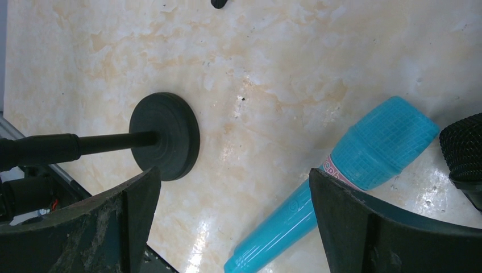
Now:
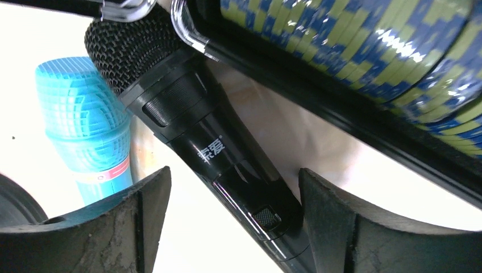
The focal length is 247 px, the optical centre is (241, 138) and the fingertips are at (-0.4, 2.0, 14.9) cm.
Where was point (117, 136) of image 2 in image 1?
[389, 171]
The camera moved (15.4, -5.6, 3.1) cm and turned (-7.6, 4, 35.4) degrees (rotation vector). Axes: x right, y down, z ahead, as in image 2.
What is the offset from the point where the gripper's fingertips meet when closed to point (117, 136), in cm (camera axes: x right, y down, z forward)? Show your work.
Match in image 1: (389, 171)
Lens distortion: small
With the camera's turn undone = (389, 171) rotated by (7.6, -4, -35.4) degrees = (352, 55)
Parallax in x = 352 - 117 = 235 px
Pixels from centre = 352 - 241 = 111 px
Depth = (focal length · move right - pixels from centre · move ahead) / parallax = (247 · 15.4 - 111 · 3.1) / 235 = (3803.8 - 344.1) / 235 = 3459.7 / 235 = 14.7 cm
Right of the camera = (x - centre x) · depth / focal length = (117 - 241) · 14.7 / 247 = -7.4 cm
Down from the camera = (y - centre y) · depth / focal length = (136 - 138) · 14.7 / 247 = -0.1 cm
Offset = (right, down, depth) - fingertips = (-7.4, -0.1, 14.7) - (-0.4, 2.0, 14.9) = (-7.0, -2.1, -0.2) cm
Would closing now pinch that exact spot? no
